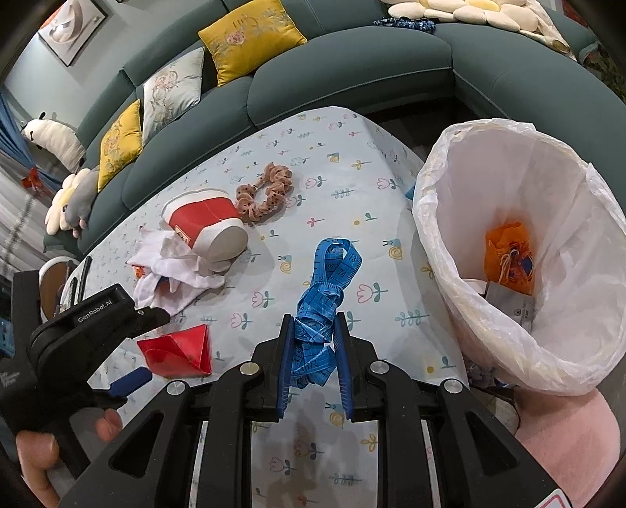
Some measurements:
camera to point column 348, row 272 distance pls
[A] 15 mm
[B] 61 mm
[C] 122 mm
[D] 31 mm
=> [C]
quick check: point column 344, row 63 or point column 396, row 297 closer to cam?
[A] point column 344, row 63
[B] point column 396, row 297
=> [B]
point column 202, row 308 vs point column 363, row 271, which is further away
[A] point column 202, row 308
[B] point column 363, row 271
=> [A]
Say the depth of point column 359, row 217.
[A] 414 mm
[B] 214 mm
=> [B]
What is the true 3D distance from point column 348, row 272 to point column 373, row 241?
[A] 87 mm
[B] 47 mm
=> [A]
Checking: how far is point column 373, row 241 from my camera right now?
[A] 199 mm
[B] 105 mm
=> [A]
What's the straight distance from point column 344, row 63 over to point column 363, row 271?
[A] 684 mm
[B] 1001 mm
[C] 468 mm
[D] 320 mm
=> [A]
